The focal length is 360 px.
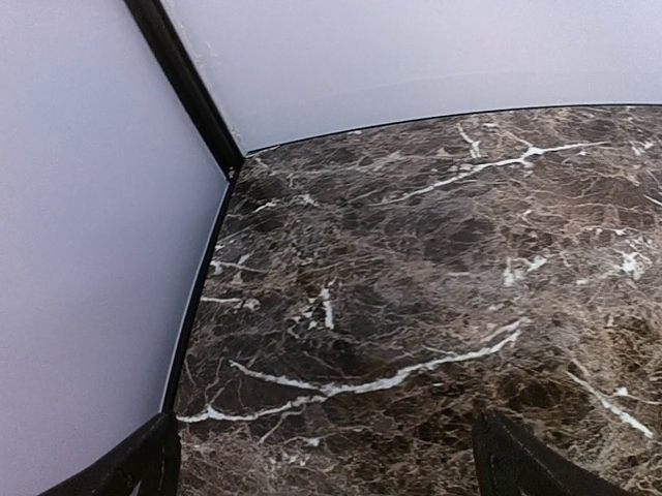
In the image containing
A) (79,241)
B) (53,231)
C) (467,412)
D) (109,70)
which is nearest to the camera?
(467,412)

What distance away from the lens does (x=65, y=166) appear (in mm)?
245

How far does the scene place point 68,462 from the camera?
195 mm

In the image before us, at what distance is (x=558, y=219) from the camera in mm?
270

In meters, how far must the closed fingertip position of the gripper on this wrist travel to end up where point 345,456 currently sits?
0.146

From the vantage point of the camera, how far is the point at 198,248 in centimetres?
43.0

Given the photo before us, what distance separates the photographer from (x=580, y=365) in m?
0.194

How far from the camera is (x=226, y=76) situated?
0.420 metres

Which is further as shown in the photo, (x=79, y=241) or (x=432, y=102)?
(x=432, y=102)

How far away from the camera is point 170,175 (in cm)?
39.1

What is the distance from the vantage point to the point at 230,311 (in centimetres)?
31.6

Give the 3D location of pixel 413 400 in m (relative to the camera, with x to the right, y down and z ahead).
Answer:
(0.062, 0.103, 0.222)

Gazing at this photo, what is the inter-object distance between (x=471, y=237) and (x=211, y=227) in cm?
32.4

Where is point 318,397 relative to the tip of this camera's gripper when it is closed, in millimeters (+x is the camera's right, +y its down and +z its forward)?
(-6, 53, 151)

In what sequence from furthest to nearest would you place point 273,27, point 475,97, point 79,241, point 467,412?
point 475,97, point 273,27, point 79,241, point 467,412

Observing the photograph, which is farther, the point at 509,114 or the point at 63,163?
the point at 509,114

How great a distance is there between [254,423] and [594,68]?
561mm

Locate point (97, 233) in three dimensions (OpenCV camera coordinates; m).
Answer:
(-0.204, -0.015, 0.278)

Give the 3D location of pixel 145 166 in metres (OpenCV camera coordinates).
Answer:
(-0.194, -0.091, 0.350)

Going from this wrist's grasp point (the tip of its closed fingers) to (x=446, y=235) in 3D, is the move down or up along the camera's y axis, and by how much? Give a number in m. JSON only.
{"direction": "up", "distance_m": 0.067}

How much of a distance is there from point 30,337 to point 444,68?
0.501 meters

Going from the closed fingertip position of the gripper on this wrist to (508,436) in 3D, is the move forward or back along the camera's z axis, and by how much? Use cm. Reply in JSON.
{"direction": "back", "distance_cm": 1.9}

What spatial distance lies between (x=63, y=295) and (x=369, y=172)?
322 millimetres

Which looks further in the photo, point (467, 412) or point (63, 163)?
point (63, 163)

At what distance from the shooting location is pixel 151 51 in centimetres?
35.9

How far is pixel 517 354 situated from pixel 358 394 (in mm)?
117

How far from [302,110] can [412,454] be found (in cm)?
41.6
